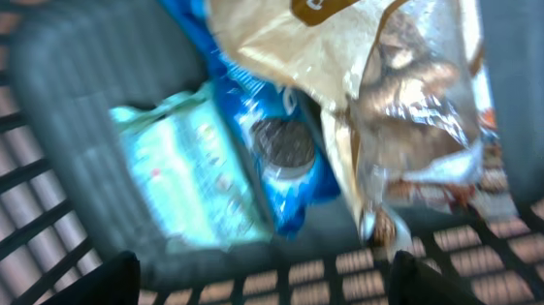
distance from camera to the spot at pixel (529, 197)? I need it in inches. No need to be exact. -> approx. 9 in
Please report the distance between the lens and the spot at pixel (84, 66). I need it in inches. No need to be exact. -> approx. 9 in
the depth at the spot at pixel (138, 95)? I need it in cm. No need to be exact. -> approx. 23 cm
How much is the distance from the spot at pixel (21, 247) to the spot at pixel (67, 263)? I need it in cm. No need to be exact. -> approx. 4 cm
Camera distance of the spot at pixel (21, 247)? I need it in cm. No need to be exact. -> approx. 19 cm
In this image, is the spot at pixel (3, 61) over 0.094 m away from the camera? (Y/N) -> Y
